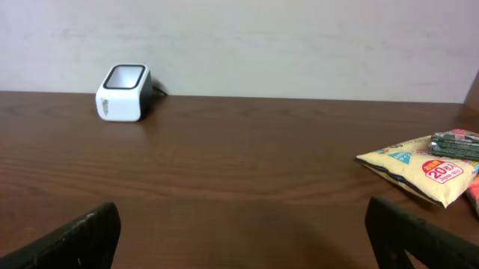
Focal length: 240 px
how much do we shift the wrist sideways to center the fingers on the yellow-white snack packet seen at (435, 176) right 0.24 m
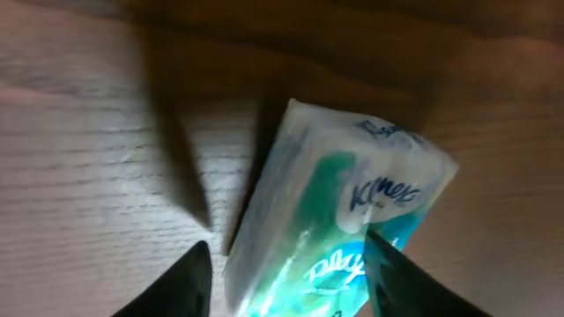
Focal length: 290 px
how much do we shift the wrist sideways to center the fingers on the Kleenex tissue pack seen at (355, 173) right 0.02 m
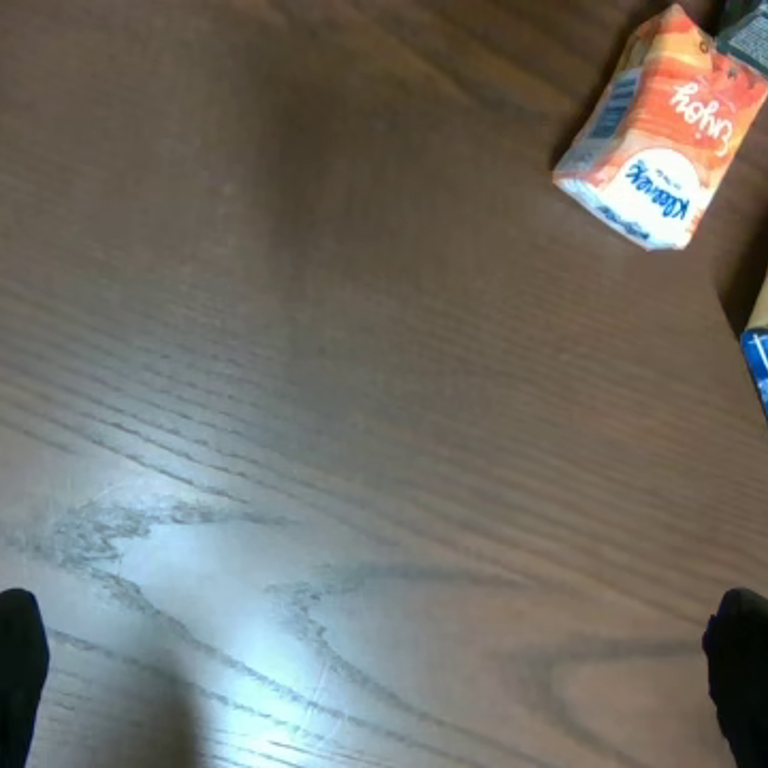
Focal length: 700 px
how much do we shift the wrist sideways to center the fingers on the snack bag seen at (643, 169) right 0.10 m
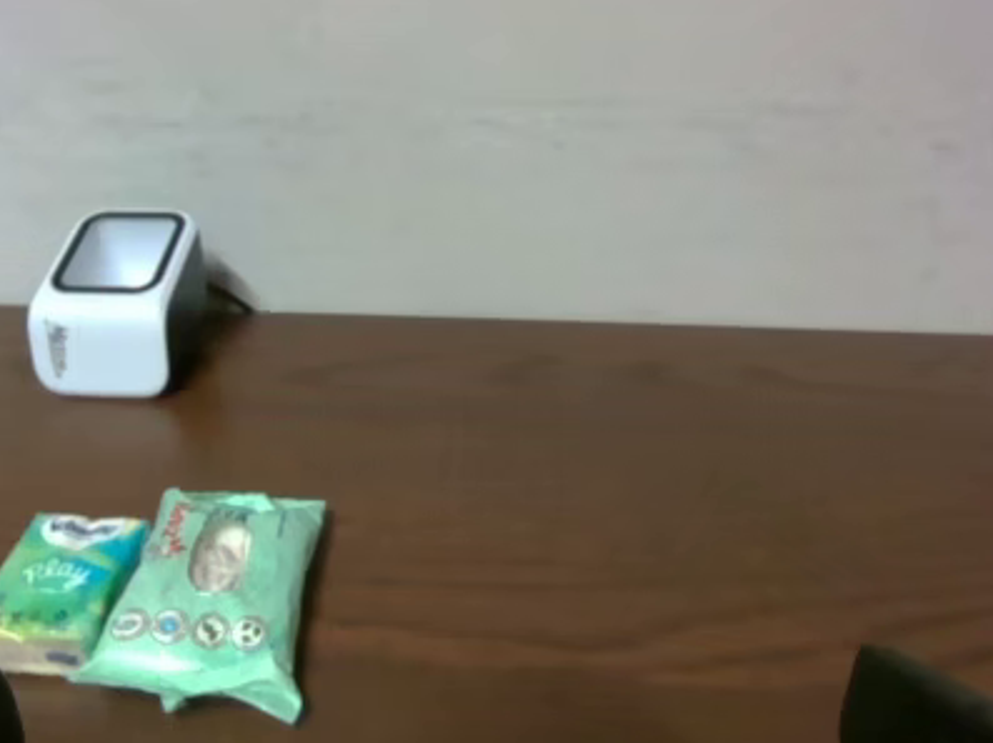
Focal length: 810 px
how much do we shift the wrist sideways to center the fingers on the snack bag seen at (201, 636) left 0.08 m
